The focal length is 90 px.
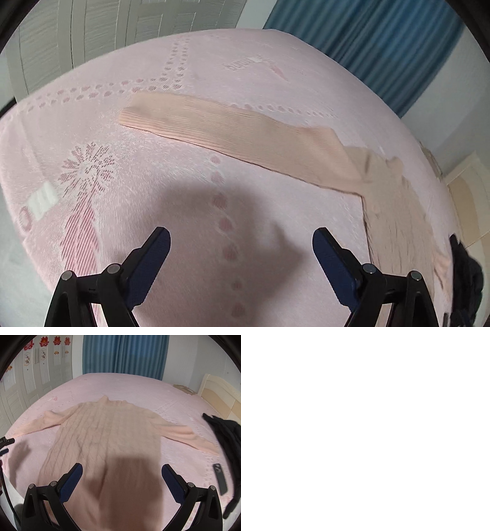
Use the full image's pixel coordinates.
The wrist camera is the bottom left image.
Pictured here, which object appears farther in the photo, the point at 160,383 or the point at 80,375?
the point at 80,375

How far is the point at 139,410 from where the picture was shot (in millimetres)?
423

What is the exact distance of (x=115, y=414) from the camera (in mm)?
379

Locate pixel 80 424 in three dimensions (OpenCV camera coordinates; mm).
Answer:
(-155, -48, 321)

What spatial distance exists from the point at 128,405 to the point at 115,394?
18.7 centimetres

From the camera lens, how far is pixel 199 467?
0.232 meters

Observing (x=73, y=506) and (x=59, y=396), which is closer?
(x=73, y=506)

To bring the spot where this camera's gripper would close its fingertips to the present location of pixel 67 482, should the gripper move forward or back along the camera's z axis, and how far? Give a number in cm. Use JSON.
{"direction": "back", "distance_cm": 6.3}

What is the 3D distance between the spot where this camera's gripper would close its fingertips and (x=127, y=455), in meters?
0.118

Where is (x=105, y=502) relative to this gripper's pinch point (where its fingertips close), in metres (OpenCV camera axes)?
(-0.035, 0.099, 0.030)

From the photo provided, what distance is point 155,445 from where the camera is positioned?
0.930 ft

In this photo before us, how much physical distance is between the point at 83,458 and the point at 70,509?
0.451 feet

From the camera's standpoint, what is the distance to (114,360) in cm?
150.9

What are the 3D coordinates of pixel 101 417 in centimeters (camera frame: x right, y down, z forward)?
(-8.2, -7.9, 35.4)

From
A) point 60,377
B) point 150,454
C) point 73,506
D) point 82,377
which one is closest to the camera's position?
point 73,506

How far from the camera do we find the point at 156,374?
1.642 m

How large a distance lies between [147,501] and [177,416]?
46.2 centimetres

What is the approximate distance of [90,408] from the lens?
0.408 metres

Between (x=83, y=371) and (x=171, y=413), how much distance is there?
227.4 cm

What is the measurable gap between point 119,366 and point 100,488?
216.1 centimetres

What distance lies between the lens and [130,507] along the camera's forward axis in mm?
155

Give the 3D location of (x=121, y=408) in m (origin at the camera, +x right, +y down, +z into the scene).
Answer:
(-0.003, -0.142, 0.430)

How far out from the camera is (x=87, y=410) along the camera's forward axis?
0.397 metres

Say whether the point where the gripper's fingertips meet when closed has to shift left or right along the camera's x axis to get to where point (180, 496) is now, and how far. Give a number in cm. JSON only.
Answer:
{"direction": "right", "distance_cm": 5.0}

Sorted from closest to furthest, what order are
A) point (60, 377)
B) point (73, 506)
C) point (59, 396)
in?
1. point (73, 506)
2. point (59, 396)
3. point (60, 377)

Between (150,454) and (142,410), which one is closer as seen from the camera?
(150,454)

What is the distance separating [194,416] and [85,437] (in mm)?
695
